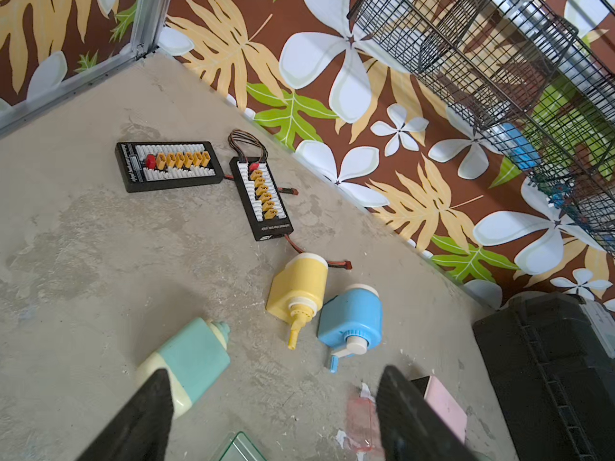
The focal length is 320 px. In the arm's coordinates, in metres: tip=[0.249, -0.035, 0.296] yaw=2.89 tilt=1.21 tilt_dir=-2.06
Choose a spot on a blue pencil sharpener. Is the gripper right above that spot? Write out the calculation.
Blue pencil sharpener: at (351, 313)
Going straight down, the gripper lands at: (113, 448)
Offset right in the image ≈ 0.238 m
Offset up in the image ≈ 0.138 m
Image right, in the arm's axes = (cos(yaw), sin(yaw)) = (cos(2.89), sin(2.89)) = (-0.969, 0.249)
Image up, in the arm's axes = (-sin(yaw), cos(yaw)) = (-0.249, -0.969)
Move = offset right × image right + offset up × image up = 0.238 × (-0.969, 0.249) + 0.138 × (-0.249, -0.969) = (-0.265, -0.074) m
Goal = tip + move = (0.249, -0.035) + (-0.265, -0.074) = (-0.016, -0.109) m
Length of the move = √((-0.265)² + (-0.074)²) = 0.275 m
Lined up (within 0.02 m)? 0.275 ≥ 0.02, so no
